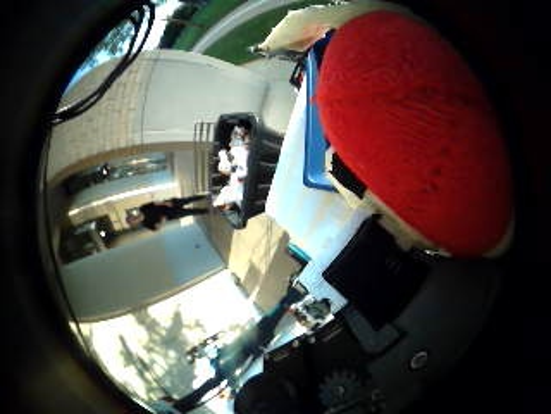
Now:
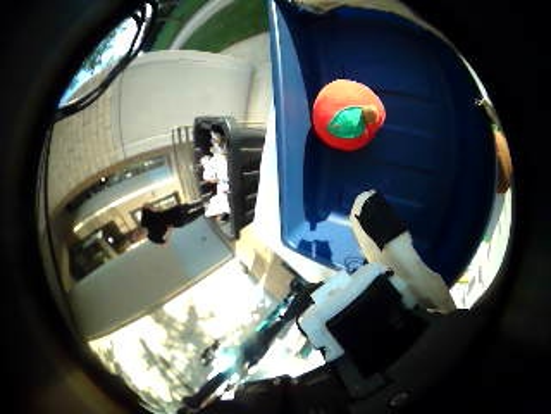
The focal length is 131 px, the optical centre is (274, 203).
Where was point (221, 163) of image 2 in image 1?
[240, 153]
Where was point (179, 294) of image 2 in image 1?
[166, 298]
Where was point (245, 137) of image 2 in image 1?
[267, 132]
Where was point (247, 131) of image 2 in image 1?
[269, 128]
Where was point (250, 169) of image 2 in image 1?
[267, 162]
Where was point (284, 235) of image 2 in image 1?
[308, 175]
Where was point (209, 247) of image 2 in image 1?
[201, 255]
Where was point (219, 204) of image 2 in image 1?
[230, 193]
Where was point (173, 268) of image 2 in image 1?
[162, 270]
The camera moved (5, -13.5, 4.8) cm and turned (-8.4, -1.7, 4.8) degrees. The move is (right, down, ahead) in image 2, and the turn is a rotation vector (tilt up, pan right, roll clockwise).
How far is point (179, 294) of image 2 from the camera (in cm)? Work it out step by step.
Same point in image 1: (166, 298)
Lens distortion: too large to triangulate
Depth by eye ~ 213.6 cm
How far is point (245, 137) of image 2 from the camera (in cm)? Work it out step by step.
Same point in image 1: (267, 132)
Lens distortion: too large to triangulate
Depth by eye ~ 40.7 cm
